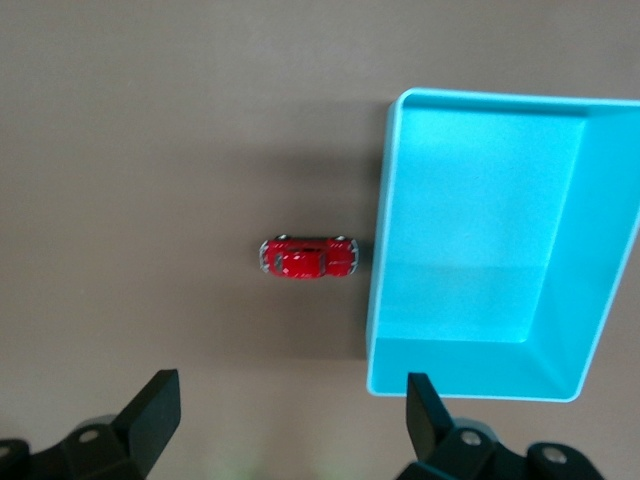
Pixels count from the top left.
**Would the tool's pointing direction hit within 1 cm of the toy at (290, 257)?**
No.

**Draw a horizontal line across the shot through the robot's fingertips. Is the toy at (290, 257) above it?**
Yes.

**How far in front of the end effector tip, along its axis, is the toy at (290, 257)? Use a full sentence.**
The fingertips would come level with the toy at (290, 257) after a forward move of 0.282 m.

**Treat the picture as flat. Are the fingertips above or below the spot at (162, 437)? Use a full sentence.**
In the picture, the fingertips are above the spot at (162, 437).

